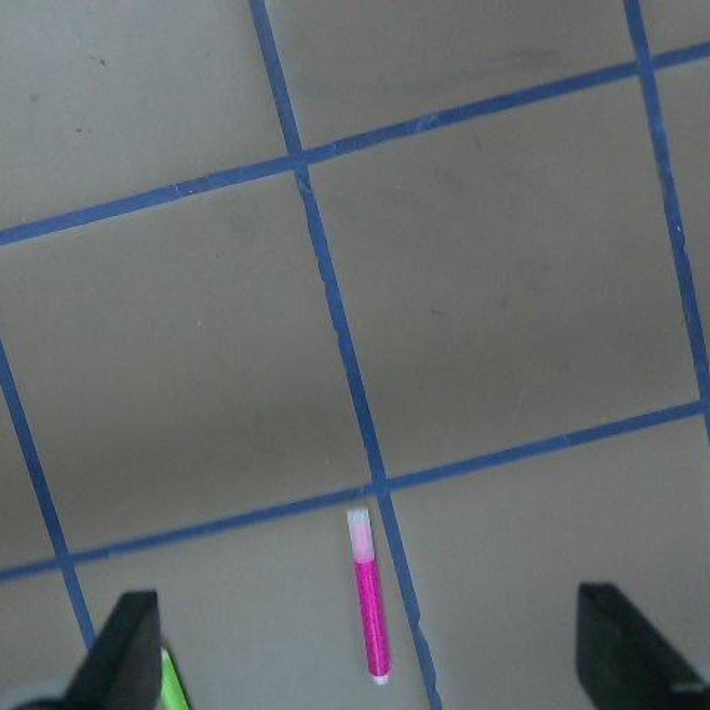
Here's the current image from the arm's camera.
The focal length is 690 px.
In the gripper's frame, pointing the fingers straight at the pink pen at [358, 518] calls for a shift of 2cm to the right and 10cm down.
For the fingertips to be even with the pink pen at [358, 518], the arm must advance 33cm.
